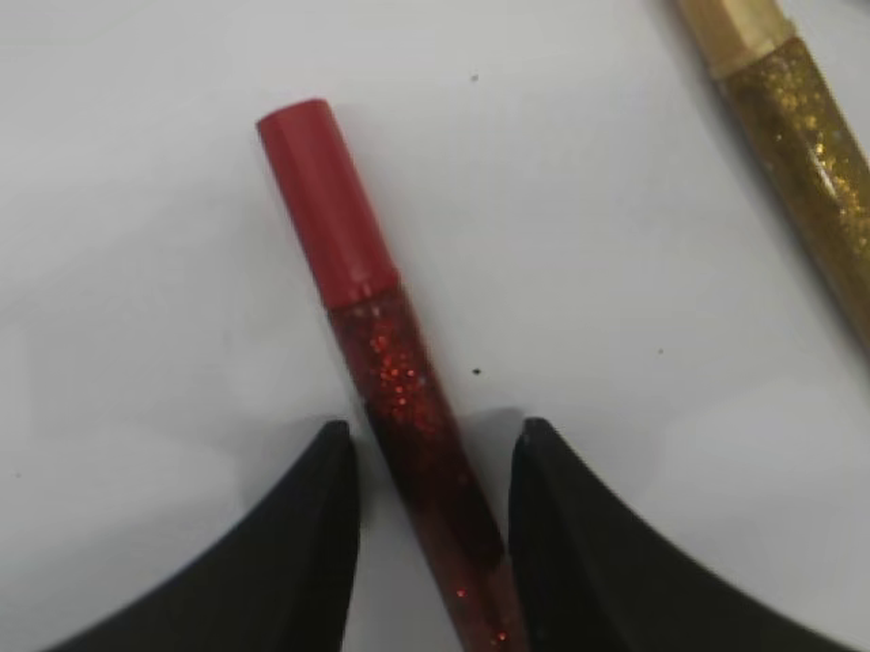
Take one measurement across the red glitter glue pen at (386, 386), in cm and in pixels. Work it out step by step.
True size: about 1.3 cm
Endpoints: (359, 397), (432, 369)
Size in pixels = sqrt((432 - 359)^2 + (397 - 369)^2) = 78 px
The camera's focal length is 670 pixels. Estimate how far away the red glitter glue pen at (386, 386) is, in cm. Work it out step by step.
Distance = focal length * true size / size in pixels = 670 * 1.3 / 78 = 11.2 cm
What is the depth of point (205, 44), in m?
0.111
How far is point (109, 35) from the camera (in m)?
0.109
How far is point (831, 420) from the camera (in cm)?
13.1
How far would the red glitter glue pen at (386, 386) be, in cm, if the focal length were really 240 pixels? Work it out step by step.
Distance = focal length * true size / size in pixels = 240 * 1.3 / 78 = 4.0 cm
